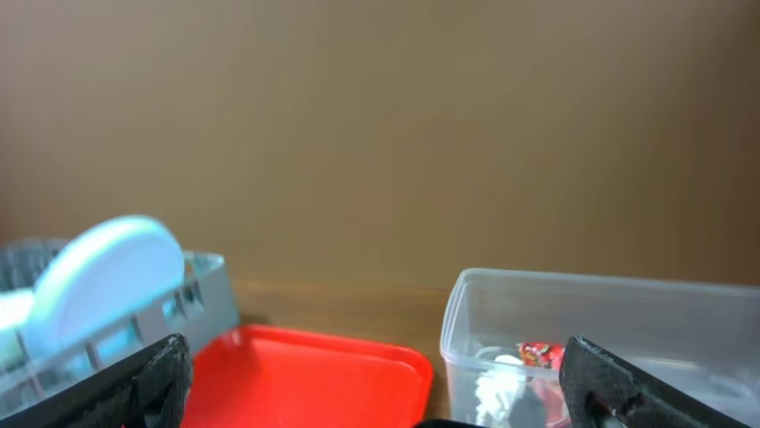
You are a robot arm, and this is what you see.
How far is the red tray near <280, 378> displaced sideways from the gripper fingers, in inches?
left by 4.5 in
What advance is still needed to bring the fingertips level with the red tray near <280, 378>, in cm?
25.9 cm
